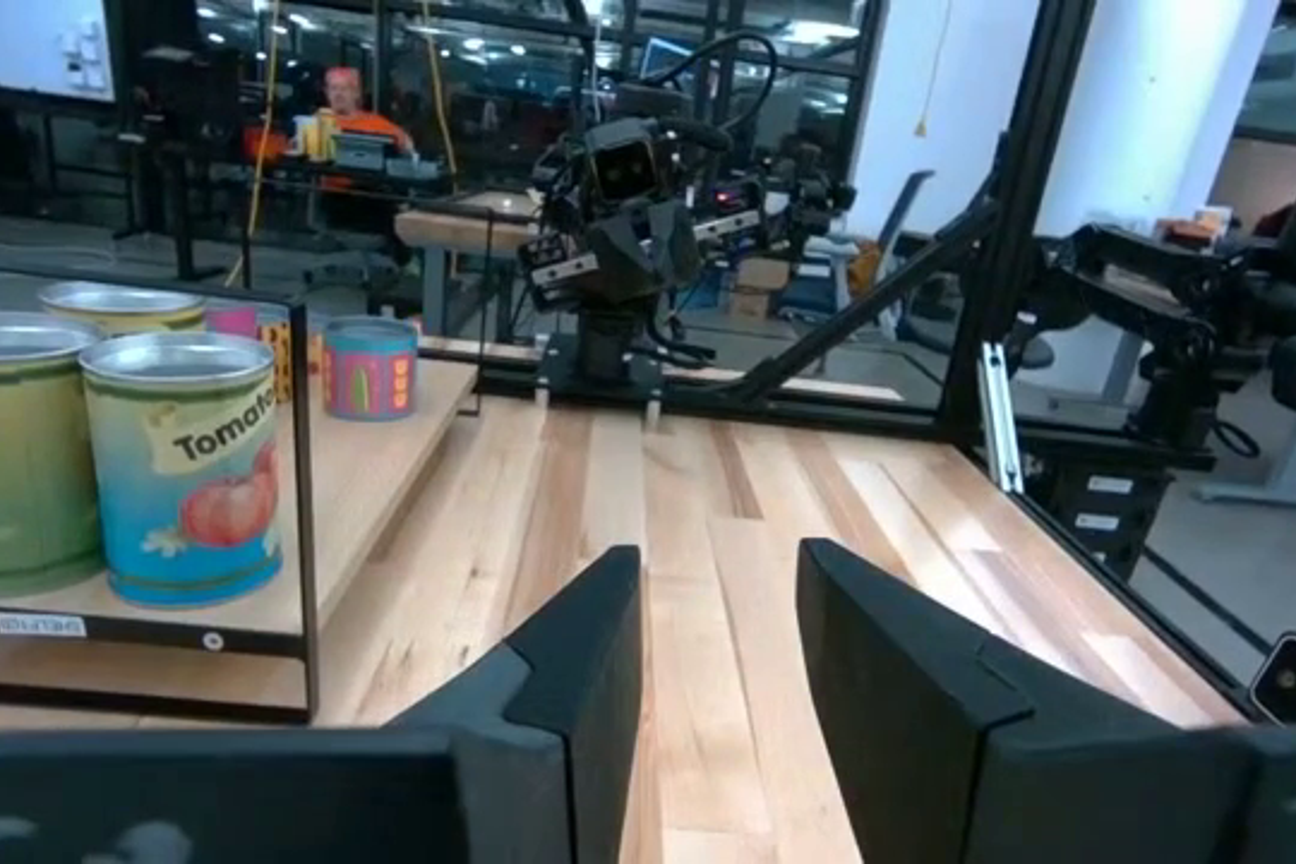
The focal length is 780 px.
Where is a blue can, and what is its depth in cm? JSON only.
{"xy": [176, 385], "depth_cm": 28.4}
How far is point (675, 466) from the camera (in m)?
0.649
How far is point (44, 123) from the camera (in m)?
3.682
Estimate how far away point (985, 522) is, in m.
0.622
